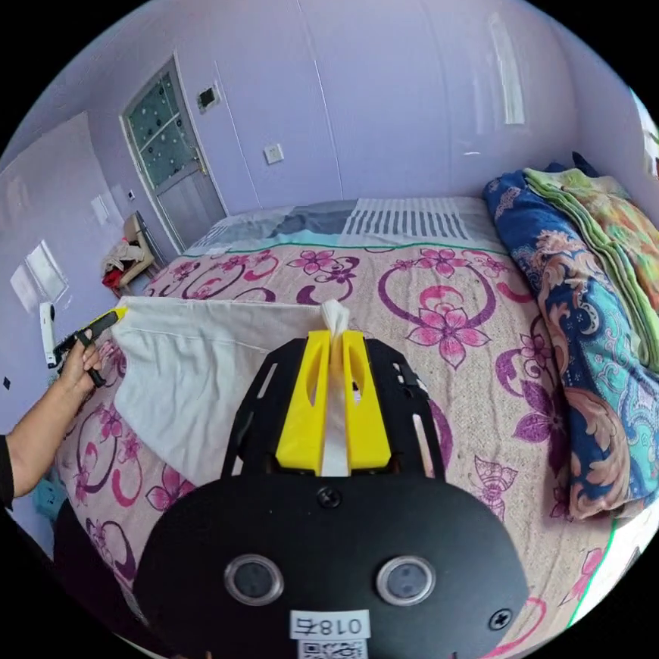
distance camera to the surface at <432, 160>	27.4 inches
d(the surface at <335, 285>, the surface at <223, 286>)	13.1 inches
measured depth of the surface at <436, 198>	30.0 inches
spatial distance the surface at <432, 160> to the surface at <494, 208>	15.2 inches
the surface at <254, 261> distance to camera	24.8 inches
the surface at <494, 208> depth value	20.5 inches
